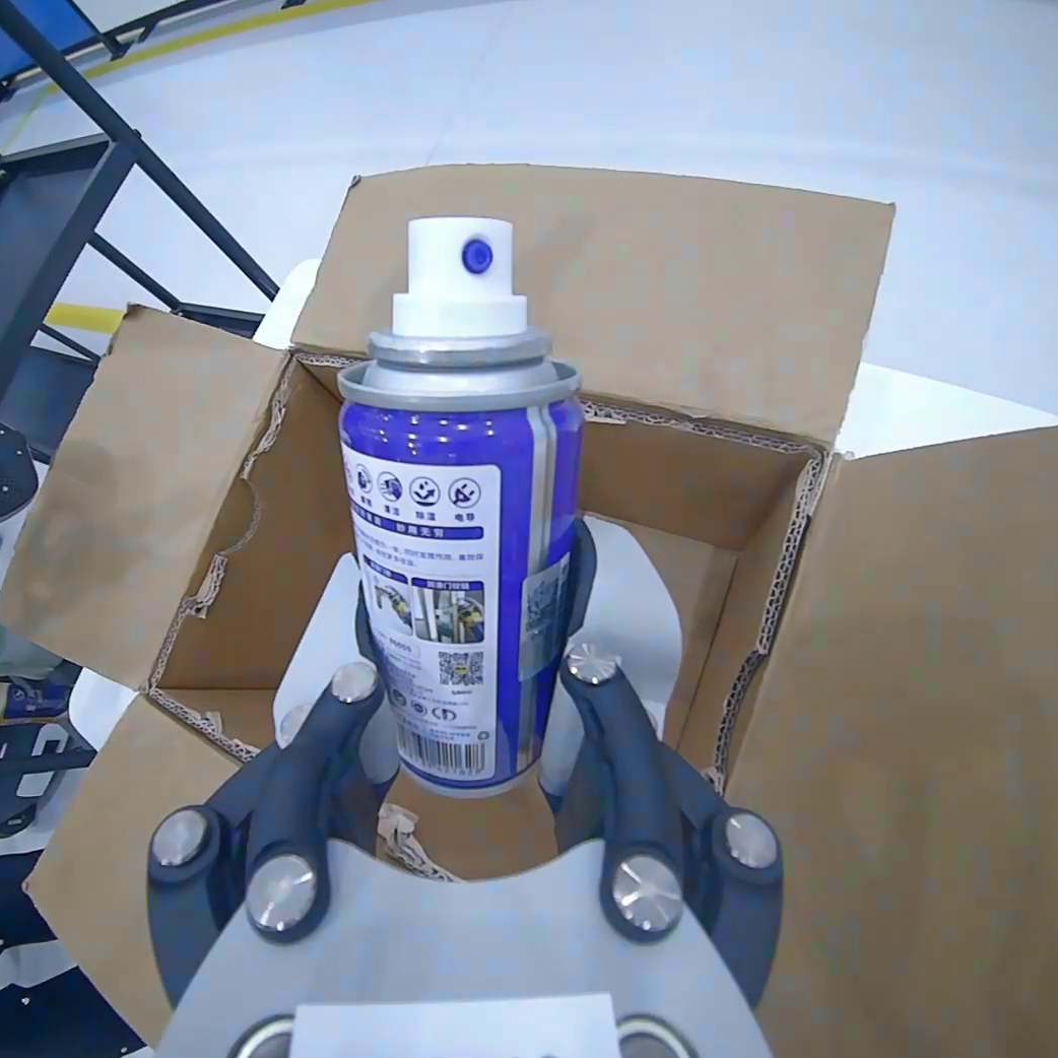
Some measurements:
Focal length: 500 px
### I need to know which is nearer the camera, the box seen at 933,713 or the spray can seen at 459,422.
The spray can.

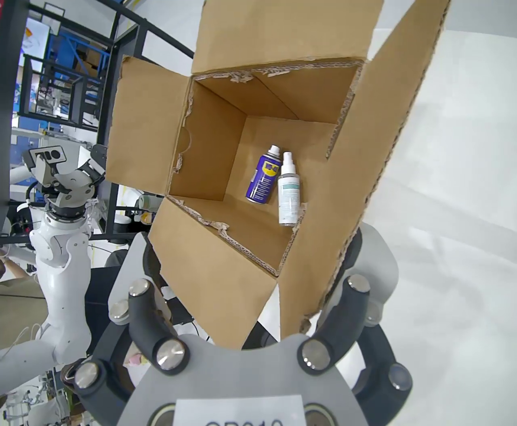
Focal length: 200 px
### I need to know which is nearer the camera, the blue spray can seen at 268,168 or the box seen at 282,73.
The box.

